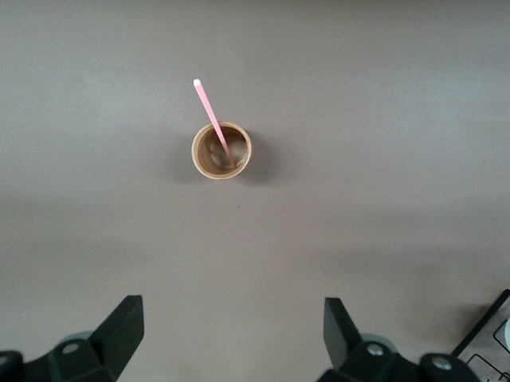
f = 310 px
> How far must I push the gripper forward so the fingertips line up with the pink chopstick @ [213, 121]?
24.7 centimeters
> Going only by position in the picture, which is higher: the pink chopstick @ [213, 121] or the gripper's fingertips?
the pink chopstick @ [213, 121]
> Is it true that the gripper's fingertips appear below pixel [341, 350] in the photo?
no
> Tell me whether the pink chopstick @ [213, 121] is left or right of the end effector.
left
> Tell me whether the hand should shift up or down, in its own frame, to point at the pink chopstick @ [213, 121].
up
